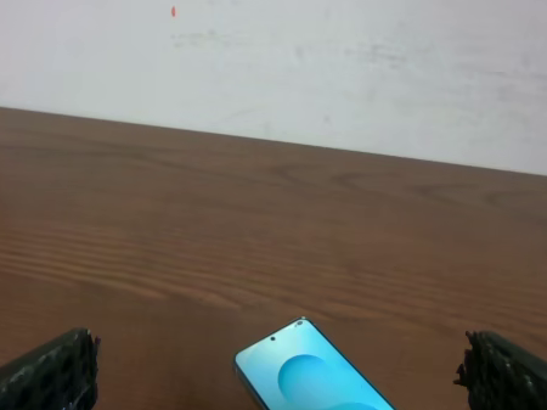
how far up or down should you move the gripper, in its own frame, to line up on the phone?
0.14 m down.
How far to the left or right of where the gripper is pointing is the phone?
0.02 m right.
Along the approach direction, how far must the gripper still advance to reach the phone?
0.11 m.
